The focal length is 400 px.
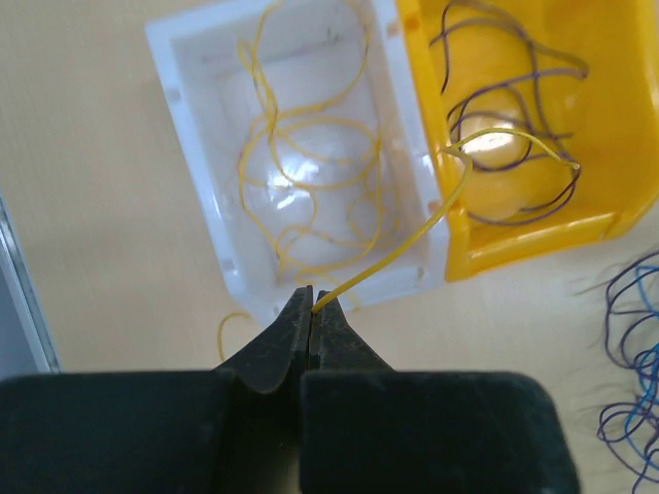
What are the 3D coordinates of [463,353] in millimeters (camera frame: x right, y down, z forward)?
(97, 74, 295)

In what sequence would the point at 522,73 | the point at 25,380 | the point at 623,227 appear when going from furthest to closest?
the point at 522,73
the point at 623,227
the point at 25,380

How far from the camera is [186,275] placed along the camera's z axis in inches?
11.26

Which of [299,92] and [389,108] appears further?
[299,92]

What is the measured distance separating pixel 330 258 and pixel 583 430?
237mm

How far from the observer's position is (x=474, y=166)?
0.27 m

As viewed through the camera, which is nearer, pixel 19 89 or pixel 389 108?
pixel 389 108

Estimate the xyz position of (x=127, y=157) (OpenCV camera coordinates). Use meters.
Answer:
(-0.140, -0.065, 0.273)

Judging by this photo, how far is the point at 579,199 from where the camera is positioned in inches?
10.20

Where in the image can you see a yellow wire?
(392, 257)

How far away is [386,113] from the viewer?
0.744ft

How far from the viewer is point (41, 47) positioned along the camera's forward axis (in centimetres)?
26.2

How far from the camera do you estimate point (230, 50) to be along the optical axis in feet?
0.73

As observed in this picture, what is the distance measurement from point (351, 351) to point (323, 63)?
224 millimetres

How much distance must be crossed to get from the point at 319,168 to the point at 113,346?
20.0cm

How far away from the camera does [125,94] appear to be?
267 millimetres

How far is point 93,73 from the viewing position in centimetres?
26.5

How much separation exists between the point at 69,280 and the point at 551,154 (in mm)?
347
